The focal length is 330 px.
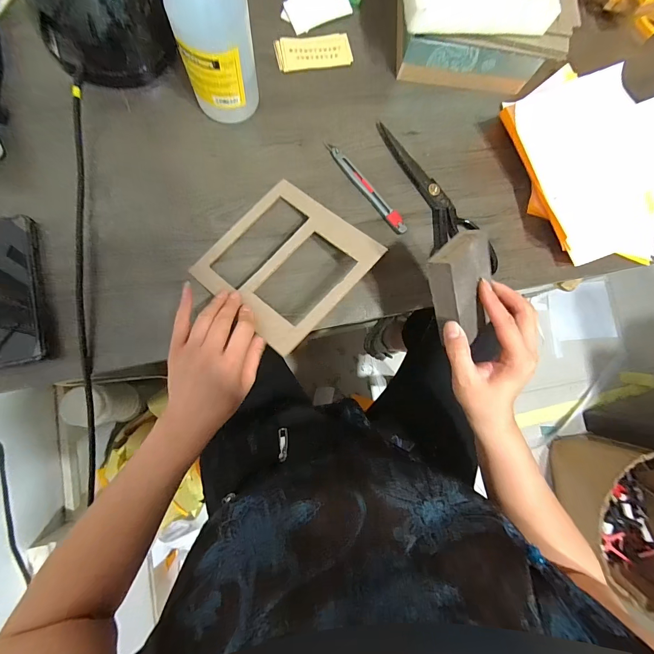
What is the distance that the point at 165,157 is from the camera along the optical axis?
1.334 feet

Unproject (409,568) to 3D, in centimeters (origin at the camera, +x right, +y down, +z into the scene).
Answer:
(5.6, 16.2, 21.8)

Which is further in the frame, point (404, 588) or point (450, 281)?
point (450, 281)

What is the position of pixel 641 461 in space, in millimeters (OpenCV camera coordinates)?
(913, 391, 944)

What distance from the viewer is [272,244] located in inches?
16.07

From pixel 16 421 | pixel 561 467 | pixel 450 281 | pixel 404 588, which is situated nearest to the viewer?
pixel 404 588

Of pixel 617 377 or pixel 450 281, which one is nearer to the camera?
pixel 450 281

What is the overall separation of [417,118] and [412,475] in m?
0.46

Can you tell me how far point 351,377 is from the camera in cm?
112.1

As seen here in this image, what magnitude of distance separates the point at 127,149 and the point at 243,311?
25.5cm

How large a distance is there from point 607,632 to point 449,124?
0.54 m

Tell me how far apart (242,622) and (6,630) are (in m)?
0.24

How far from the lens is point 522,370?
306 millimetres

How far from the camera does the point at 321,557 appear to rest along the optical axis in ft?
0.74

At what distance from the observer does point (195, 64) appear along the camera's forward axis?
1.108ft

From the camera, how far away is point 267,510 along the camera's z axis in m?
0.27

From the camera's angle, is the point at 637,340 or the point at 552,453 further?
the point at 637,340

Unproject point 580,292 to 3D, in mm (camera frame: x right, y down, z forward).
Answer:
(958, -130, 1230)

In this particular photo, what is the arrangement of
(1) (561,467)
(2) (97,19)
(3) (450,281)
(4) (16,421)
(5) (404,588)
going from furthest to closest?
(1) (561,467)
(4) (16,421)
(2) (97,19)
(3) (450,281)
(5) (404,588)

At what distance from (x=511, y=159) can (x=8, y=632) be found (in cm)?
74.5

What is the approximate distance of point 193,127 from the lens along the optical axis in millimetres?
411

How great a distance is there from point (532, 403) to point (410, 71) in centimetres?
116.4

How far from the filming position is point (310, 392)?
1.07 m
